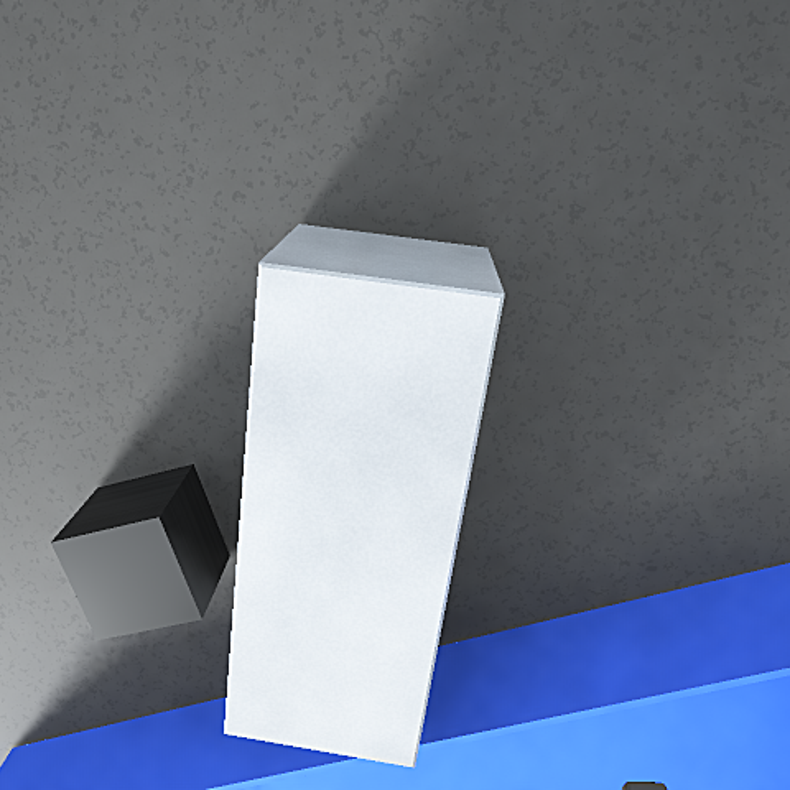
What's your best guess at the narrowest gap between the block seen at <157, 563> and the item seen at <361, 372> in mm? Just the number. 13
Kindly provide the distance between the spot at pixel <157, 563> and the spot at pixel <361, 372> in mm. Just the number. 90
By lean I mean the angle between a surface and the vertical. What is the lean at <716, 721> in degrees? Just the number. 90
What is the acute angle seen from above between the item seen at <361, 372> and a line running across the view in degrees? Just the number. 82
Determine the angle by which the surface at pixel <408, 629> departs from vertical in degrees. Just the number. 90
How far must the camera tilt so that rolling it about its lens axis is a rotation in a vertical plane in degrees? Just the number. 69
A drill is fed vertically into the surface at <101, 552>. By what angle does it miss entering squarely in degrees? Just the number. 0
